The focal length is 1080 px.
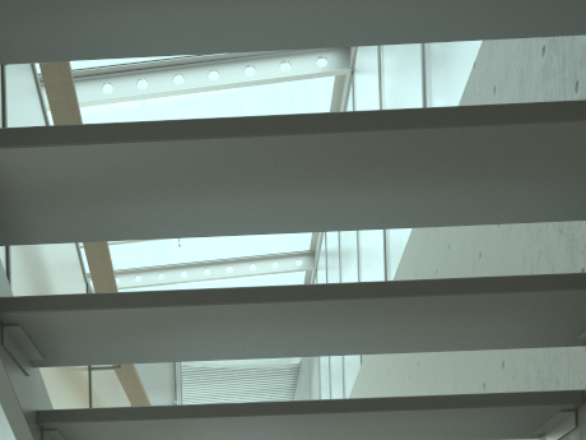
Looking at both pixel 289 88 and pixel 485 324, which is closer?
pixel 485 324

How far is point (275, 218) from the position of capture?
8.54ft

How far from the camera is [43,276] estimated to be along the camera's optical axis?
136 inches

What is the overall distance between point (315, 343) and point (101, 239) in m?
0.65

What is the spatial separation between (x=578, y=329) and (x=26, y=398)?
146 cm

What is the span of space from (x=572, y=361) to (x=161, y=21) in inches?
63.9

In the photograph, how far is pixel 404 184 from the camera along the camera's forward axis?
247cm

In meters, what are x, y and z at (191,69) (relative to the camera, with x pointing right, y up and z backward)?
(-0.86, 1.17, -10.13)

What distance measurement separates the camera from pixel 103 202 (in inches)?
97.0

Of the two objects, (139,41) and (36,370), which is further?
(36,370)

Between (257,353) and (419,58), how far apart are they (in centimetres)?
370

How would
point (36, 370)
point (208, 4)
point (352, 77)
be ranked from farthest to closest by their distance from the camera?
1. point (352, 77)
2. point (36, 370)
3. point (208, 4)

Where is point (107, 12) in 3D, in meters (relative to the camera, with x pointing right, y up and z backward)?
(-0.33, 0.34, -2.14)

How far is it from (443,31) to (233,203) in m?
0.54

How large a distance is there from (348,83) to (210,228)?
7.84 m

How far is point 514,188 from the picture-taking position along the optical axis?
2.52 meters

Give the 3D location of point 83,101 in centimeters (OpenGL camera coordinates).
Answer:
(-176, 94, -997)

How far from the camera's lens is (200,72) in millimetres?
10123

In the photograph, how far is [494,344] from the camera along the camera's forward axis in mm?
3058

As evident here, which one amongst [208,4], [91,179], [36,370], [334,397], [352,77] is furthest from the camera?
[334,397]

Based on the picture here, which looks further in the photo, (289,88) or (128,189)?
(289,88)

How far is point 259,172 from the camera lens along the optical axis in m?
2.38

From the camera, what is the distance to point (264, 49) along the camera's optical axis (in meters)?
2.28
